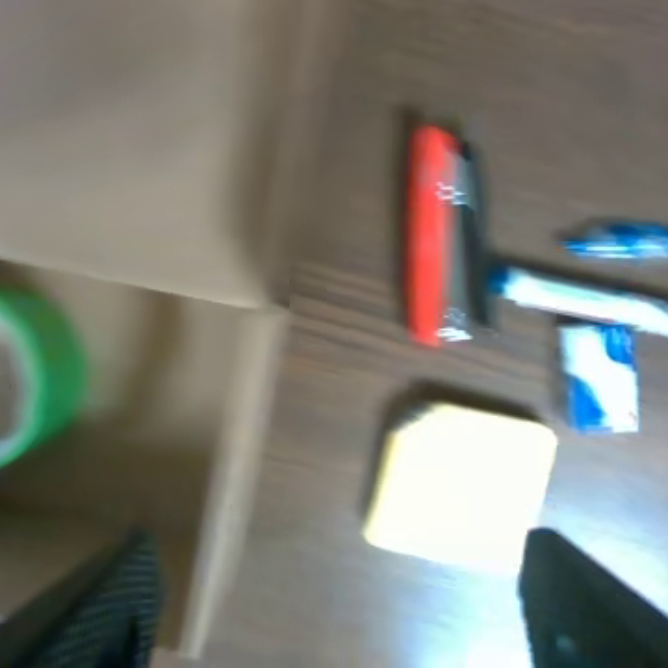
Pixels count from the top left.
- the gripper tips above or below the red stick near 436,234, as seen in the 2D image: below
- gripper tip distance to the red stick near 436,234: 21 centimetres
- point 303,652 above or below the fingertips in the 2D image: below
